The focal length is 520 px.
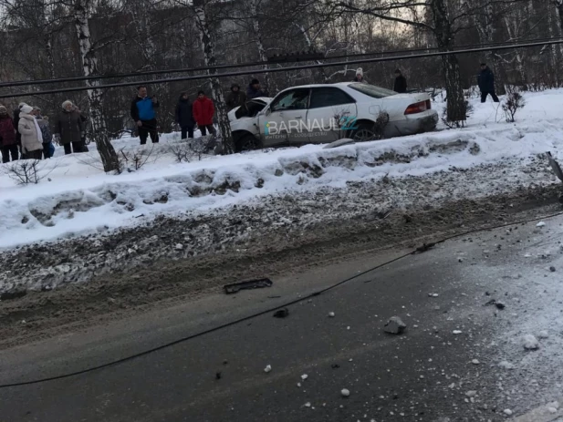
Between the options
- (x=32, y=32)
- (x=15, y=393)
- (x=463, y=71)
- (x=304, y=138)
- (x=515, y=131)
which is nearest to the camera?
(x=15, y=393)

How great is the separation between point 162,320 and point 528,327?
308 cm

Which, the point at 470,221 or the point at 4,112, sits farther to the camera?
the point at 4,112

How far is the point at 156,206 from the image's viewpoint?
7.45 meters

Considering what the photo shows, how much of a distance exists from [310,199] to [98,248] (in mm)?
3107

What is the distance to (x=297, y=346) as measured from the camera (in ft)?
13.3

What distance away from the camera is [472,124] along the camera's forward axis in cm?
1289

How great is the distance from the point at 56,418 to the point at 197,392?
0.92m

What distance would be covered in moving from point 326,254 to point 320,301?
1373 millimetres

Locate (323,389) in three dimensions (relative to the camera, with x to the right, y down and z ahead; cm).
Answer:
(28, 118, 345)

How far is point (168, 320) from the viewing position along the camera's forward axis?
479cm

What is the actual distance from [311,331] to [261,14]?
1601 centimetres

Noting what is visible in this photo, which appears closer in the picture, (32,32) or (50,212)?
(50,212)

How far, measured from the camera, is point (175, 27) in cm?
2028

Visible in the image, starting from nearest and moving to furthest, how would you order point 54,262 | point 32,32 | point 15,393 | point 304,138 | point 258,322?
point 15,393
point 258,322
point 54,262
point 304,138
point 32,32

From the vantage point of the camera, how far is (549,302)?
4.28 m

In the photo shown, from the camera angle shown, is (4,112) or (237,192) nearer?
(237,192)

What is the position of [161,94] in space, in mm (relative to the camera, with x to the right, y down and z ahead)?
(-5399, -5275, 23692)

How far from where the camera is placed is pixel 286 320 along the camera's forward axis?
4578mm

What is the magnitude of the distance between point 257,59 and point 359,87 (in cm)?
2004

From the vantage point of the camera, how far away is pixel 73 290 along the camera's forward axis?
5592 millimetres

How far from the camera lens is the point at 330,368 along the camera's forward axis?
12.1 feet

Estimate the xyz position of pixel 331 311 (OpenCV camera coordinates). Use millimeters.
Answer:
(445, 890, 4648)
